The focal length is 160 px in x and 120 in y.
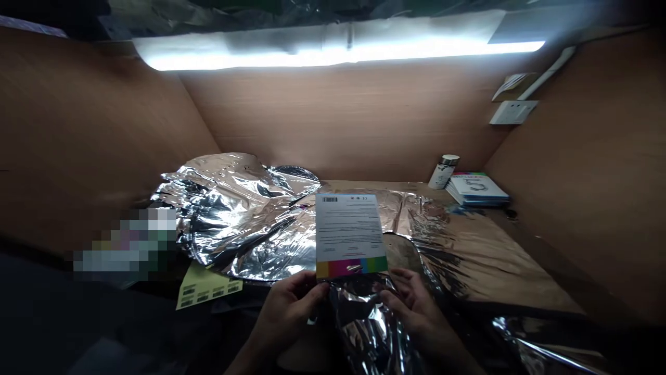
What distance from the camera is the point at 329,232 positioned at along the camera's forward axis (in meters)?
0.309

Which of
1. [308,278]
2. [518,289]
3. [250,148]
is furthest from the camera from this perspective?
[250,148]

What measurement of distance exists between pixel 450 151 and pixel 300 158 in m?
0.653

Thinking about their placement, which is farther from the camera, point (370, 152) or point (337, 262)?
point (370, 152)

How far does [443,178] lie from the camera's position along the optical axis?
0.686 m

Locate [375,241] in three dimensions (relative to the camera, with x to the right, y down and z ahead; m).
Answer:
(0.077, 0.145, 0.323)

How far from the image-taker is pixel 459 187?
618 millimetres

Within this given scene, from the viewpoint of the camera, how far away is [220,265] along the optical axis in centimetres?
41.6

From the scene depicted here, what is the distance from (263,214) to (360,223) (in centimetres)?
38.7

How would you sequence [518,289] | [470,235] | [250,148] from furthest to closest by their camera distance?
[250,148]
[470,235]
[518,289]

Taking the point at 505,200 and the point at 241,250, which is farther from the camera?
the point at 505,200

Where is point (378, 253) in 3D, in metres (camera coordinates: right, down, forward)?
(0.081, 0.171, 0.316)

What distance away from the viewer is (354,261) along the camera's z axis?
299 millimetres

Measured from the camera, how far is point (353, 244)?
30.8 cm

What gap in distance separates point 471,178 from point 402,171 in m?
0.261

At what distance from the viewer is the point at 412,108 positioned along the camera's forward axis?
60.2 cm

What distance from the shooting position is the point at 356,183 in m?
0.781

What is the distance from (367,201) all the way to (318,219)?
120 mm

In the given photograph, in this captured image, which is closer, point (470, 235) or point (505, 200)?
point (470, 235)

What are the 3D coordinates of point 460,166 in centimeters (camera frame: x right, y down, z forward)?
(54.4, -11.6, 72.0)

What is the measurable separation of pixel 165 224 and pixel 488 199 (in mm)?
964

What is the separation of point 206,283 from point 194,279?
0.040 meters

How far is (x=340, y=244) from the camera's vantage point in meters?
0.306
